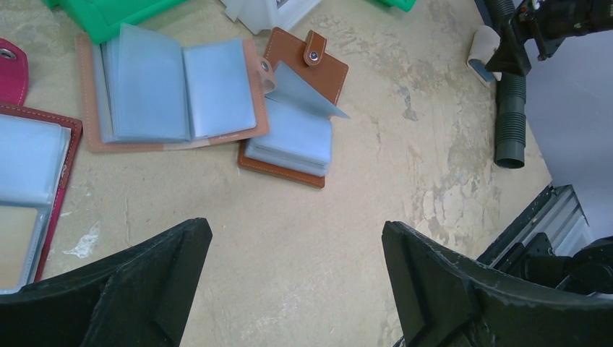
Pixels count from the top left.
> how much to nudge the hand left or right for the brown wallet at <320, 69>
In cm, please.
Around 2 cm right.
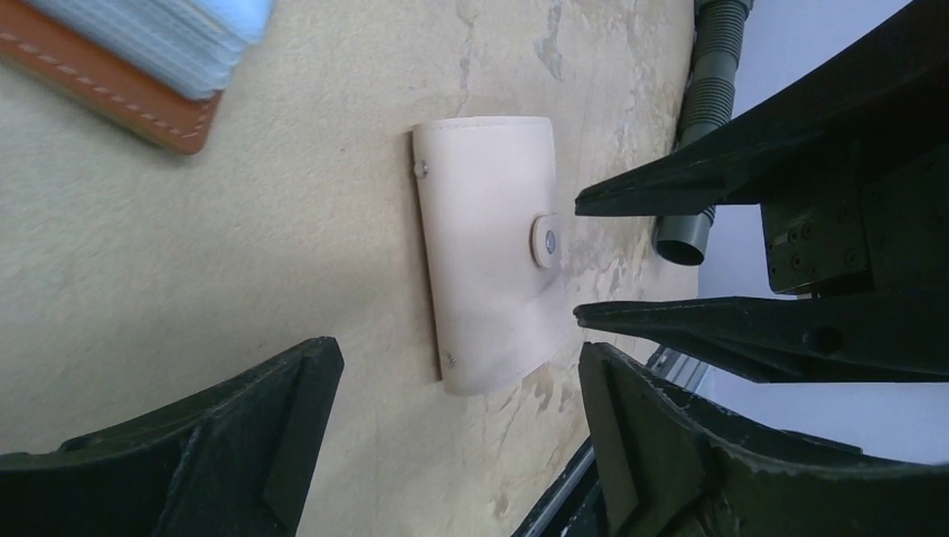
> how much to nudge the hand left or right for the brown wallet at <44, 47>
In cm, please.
Around 8 cm left.
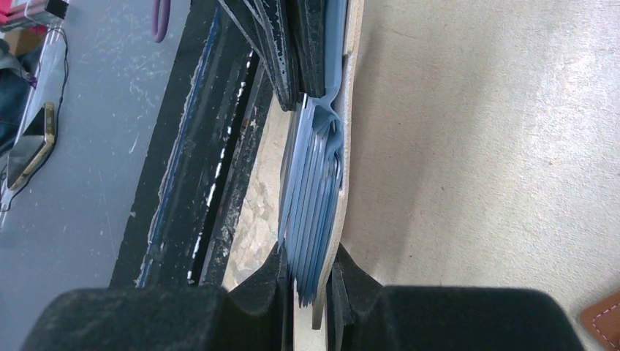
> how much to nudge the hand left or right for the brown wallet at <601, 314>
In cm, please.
Around 11 cm right.
